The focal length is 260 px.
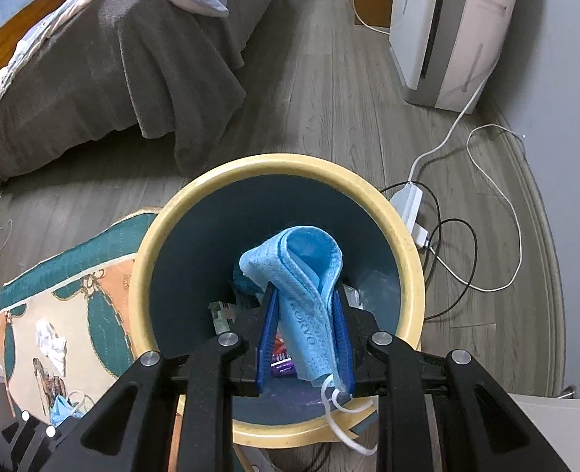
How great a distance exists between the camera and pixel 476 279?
413 mm

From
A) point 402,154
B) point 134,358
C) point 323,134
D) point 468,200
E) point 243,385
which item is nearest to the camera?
point 243,385

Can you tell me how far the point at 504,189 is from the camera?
1.554 feet

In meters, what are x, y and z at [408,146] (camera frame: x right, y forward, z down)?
(0.287, 0.558, -0.218)

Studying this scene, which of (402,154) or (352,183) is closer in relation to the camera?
(352,183)

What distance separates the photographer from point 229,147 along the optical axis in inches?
24.25

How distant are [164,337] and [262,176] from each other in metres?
0.185

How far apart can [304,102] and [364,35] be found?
569mm

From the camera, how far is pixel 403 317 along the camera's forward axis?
0.576 feet

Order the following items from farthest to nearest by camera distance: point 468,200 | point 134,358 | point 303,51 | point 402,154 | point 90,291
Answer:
1. point 303,51
2. point 402,154
3. point 468,200
4. point 90,291
5. point 134,358

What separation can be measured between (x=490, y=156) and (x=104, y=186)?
3.653ft

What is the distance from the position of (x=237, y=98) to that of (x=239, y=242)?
0.437 meters

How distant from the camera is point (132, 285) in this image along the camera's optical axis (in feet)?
0.686

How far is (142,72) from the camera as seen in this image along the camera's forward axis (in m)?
0.349

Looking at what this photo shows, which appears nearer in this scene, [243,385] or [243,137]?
[243,385]

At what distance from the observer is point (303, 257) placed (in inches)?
4.72

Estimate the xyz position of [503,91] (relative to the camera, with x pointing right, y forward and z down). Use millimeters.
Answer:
(592, 450, -404)

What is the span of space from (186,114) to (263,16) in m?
1.079

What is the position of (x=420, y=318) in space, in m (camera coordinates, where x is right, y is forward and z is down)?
(0.096, 0.168, 0.062)

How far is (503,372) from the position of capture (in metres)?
0.325

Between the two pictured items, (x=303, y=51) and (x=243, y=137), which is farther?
(x=303, y=51)

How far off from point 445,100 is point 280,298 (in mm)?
757

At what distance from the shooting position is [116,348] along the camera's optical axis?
0.212 m
